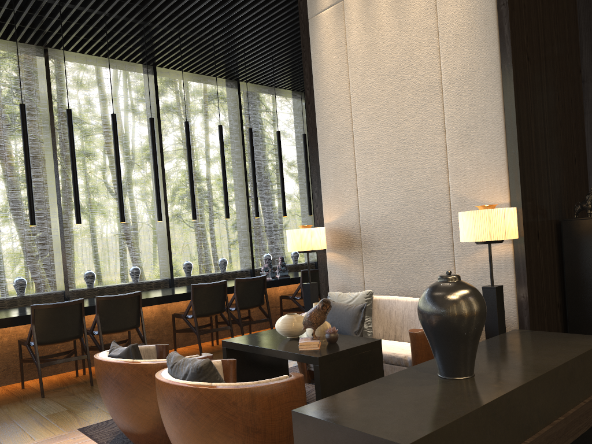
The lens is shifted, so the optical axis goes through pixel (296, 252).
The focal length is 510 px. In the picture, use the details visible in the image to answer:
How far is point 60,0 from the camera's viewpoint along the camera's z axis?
231 inches

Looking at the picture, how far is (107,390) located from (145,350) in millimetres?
562

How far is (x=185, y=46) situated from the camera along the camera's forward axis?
6.88m

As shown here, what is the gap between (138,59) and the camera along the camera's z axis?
726 cm

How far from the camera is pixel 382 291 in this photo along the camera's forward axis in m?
4.61

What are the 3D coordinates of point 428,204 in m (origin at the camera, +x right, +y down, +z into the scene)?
(1.08, -0.39, 4.18)

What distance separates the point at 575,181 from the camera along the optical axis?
421 centimetres

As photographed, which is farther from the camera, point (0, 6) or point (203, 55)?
point (203, 55)

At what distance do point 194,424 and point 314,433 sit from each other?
63 cm

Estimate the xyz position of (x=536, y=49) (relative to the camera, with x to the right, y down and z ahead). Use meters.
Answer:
(1.80, -1.51, 3.82)

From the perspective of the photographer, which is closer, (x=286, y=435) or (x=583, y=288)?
(x=286, y=435)

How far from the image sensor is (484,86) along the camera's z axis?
12.3 feet

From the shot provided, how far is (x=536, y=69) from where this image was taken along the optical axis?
12.5 ft

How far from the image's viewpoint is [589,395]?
2.66 metres

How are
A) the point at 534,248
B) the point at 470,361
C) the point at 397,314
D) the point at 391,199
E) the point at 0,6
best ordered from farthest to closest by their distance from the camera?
the point at 0,6
the point at 391,199
the point at 397,314
the point at 534,248
the point at 470,361

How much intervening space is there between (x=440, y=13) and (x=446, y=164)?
1.17m

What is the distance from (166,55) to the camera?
7.27 meters

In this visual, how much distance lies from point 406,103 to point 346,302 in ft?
5.71

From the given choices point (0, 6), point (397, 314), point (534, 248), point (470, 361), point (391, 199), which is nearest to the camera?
point (470, 361)

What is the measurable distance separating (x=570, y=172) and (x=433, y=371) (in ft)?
8.47

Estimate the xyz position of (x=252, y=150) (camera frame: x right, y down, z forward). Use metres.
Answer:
(-0.61, -1.43, 7.20)

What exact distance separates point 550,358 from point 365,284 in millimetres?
2285

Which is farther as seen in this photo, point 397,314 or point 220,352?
point 220,352
